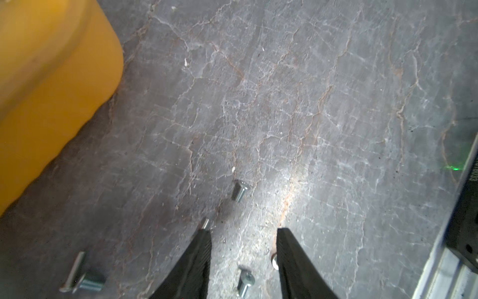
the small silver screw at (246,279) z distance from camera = 13.0 cm
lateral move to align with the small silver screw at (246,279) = right by 0.4 cm
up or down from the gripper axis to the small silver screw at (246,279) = down
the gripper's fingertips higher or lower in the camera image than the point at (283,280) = higher
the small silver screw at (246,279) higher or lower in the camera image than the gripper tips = lower
